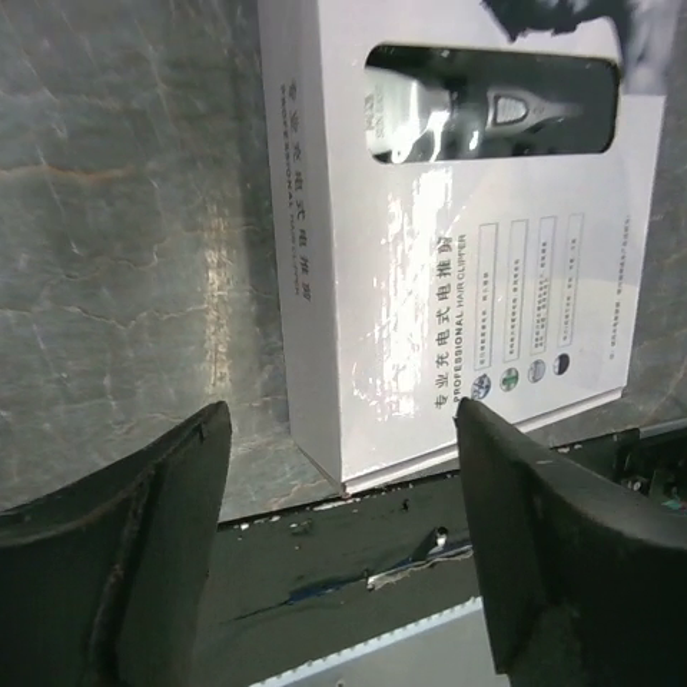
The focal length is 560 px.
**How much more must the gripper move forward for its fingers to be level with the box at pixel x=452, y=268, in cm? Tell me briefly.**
11cm ahead.

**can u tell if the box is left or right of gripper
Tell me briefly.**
The box? right.

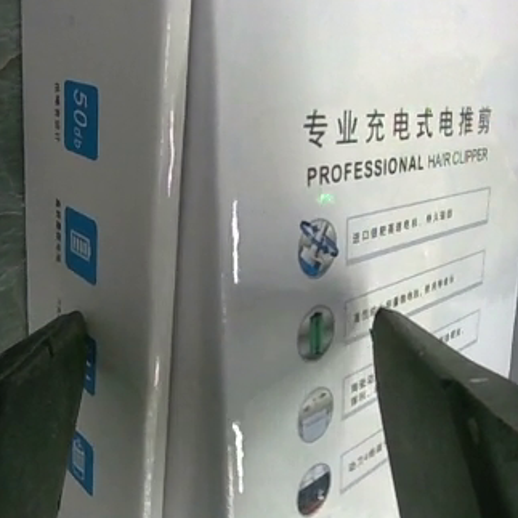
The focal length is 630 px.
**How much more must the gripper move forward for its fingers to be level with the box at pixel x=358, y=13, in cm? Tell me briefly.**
5cm ahead.

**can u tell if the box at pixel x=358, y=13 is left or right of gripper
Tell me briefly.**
The box at pixel x=358, y=13? right.

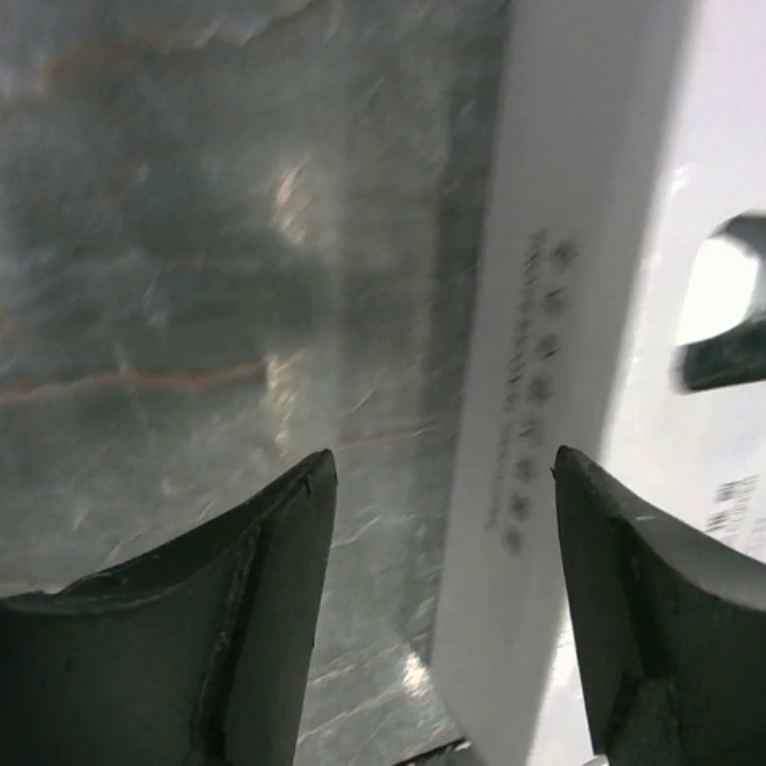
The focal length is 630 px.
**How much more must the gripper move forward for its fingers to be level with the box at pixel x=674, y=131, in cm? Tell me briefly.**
4cm ahead.

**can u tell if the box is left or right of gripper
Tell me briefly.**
The box? right.

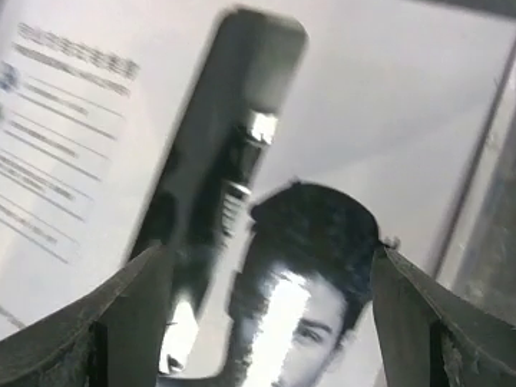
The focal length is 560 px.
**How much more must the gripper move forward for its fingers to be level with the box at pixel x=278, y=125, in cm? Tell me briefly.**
8cm ahead.

